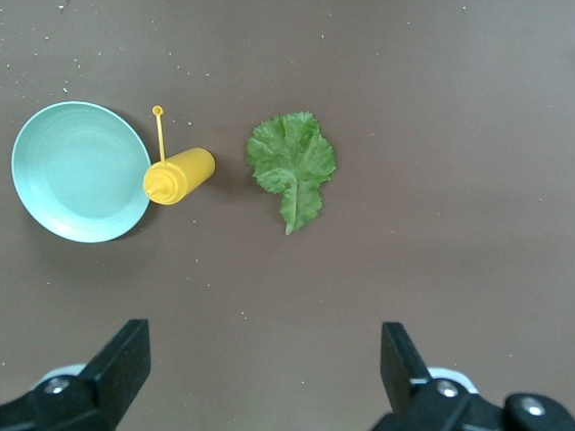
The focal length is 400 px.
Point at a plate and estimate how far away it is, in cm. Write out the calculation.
Position in the image: (80, 160)
Endpoints: (78, 240), (82, 102)
Span in the image = √((82 − 78)² + (240 − 102)²) = 138 px
Real span ≈ 19.4 cm
Depth = focal length × real span / span in the image = 400 × 19.4 / 138 = 56.2 cm
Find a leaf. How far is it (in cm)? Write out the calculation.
Position in the image: (289, 154)
Endpoints: (269, 121), (320, 208)
Span in the image = √((320 − 269)² + (208 − 121)²) = 101 px
Real span ≈ 14.1 cm
Depth = focal length × real span / span in the image = 400 × 14.1 / 101 = 55.8 cm
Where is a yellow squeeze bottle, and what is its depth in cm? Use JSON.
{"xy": [180, 173], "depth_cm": 42.7}
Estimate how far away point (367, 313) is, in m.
0.597
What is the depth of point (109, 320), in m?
0.614
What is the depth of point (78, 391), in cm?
10.5
